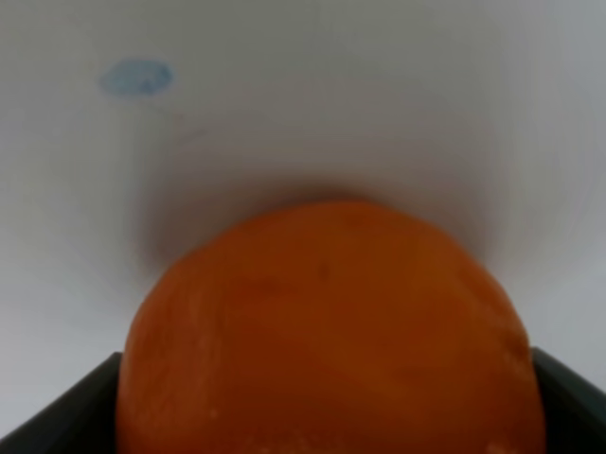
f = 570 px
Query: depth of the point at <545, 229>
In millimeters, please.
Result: Roughly 127mm
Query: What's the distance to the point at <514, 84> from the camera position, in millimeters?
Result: Roughly 105mm
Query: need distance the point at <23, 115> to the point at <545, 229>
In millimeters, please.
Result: Roughly 109mm
